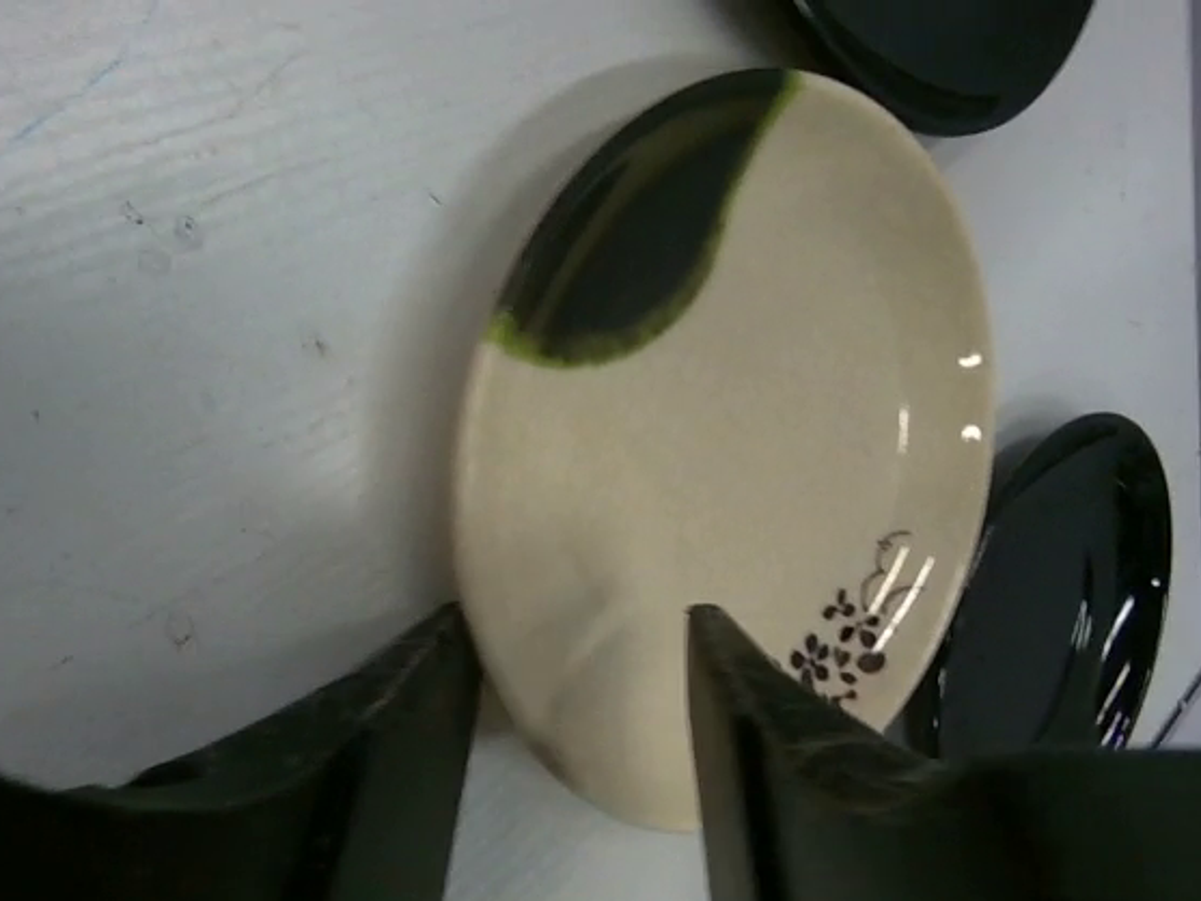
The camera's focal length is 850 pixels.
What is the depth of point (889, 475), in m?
0.218
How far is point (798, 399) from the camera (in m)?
0.193
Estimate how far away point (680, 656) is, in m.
0.184
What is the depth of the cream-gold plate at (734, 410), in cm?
16.7
